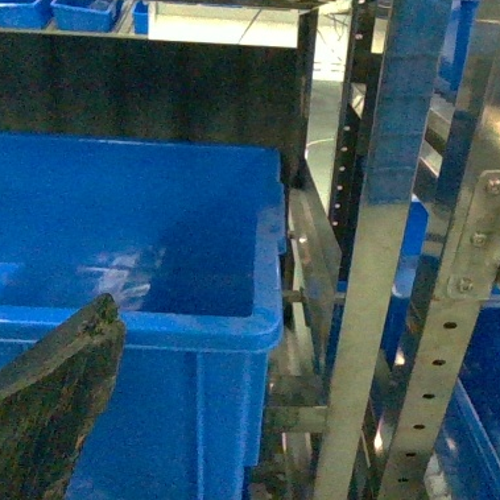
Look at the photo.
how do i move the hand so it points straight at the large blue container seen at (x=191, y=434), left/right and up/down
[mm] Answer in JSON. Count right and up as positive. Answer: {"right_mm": -74, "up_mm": -234}
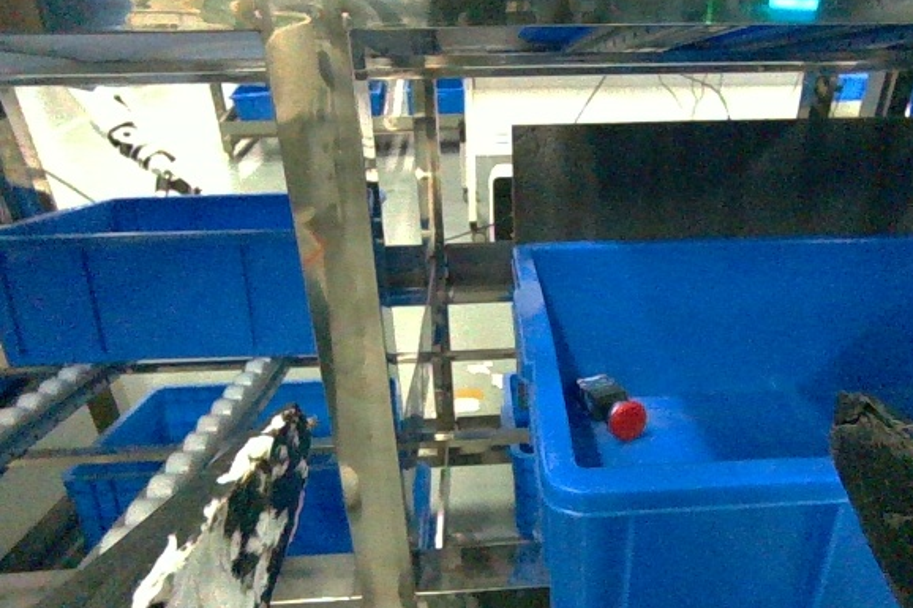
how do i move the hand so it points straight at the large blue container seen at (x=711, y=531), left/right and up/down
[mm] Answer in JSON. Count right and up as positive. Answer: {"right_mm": 81, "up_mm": -178}
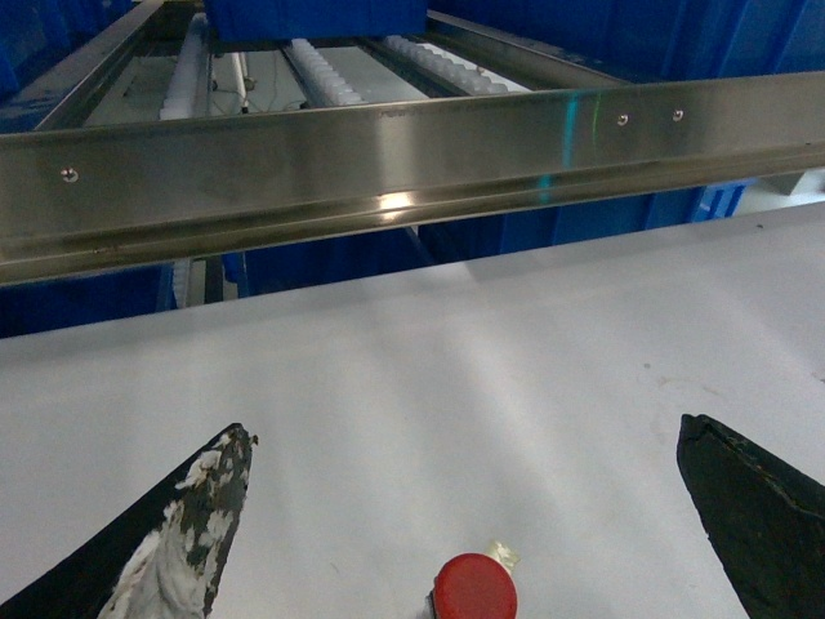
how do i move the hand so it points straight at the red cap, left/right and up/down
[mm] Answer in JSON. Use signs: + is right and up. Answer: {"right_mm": 15, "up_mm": -152}
